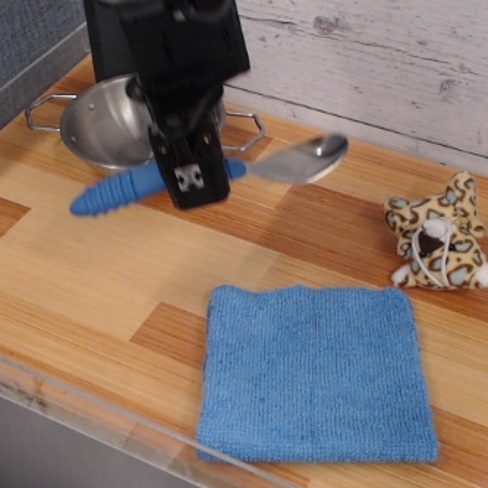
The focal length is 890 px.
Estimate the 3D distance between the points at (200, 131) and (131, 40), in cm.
4.7
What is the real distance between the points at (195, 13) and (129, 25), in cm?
2.7
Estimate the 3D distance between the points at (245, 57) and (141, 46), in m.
0.044
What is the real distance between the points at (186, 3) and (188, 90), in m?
0.036
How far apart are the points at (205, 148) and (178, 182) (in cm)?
2.7
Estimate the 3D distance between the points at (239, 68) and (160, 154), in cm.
5.0
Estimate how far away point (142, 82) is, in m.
0.375
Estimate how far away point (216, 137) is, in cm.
38.3
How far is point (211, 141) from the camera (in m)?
0.383
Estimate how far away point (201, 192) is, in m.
0.412
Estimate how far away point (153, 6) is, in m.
0.351
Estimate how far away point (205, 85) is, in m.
0.372
